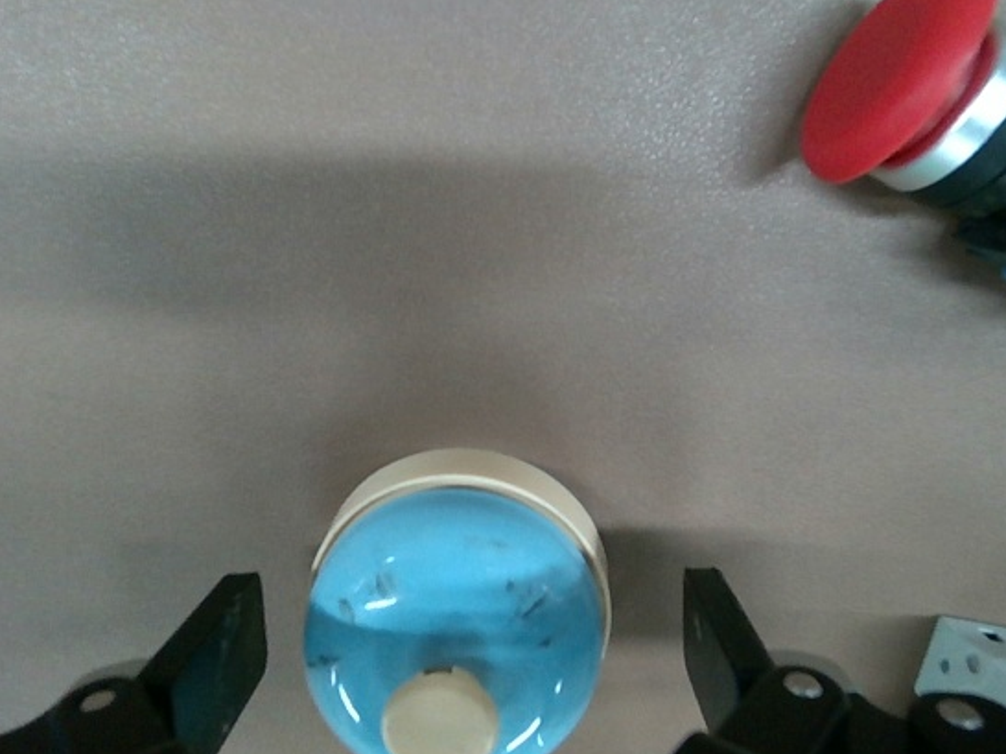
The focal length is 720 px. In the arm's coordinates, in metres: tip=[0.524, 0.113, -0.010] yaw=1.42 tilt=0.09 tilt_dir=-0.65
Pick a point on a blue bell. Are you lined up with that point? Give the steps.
Blue bell: at (457, 607)
Where the gripper would land: (473, 583)
Gap right in the picture ≈ 0.002 m
Gap up in the picture ≈ 0.019 m, ignoring height (the point only appears below the landing spot because of the viewpoint)
Picture right, in the arm's axes = (cos(yaw), sin(yaw)) = (cos(1.42), sin(1.42)) = (0.150, 0.989)
Picture up, in the arm's axes = (-sin(yaw), cos(yaw)) = (-0.989, 0.150)
Move = gap right × picture right + gap up × picture up = 0.002 × (0.150, 0.989) + 0.019 × (-0.989, 0.150) = (-0.018, 0.005) m
New position = tip + move = (0.524, 0.113) + (-0.018, 0.005) = (0.506, 0.118) m
Distance to move = √((-0.018)² + 0.005²) = 0.019 m
Lined up (within 0.02 m)? 0.019 < 0.02, so yes
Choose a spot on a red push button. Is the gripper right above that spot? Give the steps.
Red push button: at (922, 89)
Where the gripper would land: (473, 583)
Gap right in the picture ≈ 0.073 m
Gap up in the picture ≈ 0.103 m
Picture right, in the arm's axes = (cos(yaw), sin(yaw)) = (cos(1.42), sin(1.42)) = (0.150, 0.989)
Picture up, in the arm's axes = (-sin(yaw), cos(yaw)) = (-0.989, 0.150)
Move = gap right × picture right + gap up × picture up = 0.073 × (0.150, 0.989) + 0.103 × (-0.989, 0.150) = (-0.091, 0.088) m
New position = tip + move = (0.524, 0.113) + (-0.091, 0.088) = (0.433, 0.201) m
Distance to move = √((-0.091)² + 0.088²) = 0.127 m
Lined up (within 0.02 m)? 0.127 ≥ 0.02, so no
